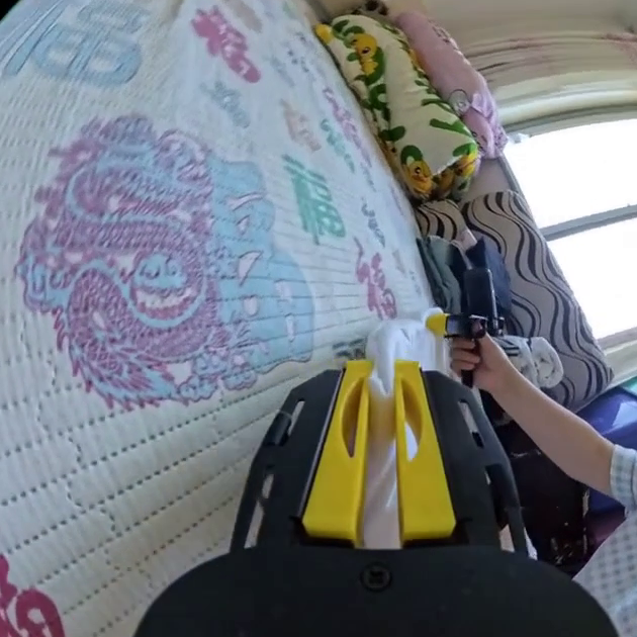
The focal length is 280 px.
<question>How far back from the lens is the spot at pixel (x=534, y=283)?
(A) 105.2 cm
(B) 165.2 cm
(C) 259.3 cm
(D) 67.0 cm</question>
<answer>A</answer>
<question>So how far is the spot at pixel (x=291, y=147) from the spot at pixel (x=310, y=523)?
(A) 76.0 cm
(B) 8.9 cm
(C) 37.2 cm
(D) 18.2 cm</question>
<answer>C</answer>
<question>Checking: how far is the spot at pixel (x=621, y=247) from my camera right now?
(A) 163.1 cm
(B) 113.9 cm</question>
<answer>B</answer>
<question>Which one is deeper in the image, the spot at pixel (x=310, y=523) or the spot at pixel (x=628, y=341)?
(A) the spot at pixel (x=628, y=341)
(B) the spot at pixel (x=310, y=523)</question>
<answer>A</answer>
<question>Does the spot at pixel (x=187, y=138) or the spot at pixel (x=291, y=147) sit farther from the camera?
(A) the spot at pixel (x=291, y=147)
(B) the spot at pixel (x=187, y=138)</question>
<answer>A</answer>
